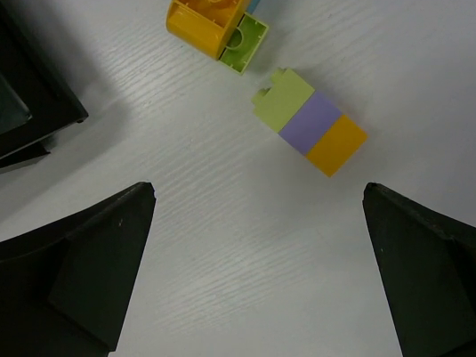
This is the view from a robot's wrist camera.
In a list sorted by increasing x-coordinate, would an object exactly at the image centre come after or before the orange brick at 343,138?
Before
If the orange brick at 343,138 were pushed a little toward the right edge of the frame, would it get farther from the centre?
Yes
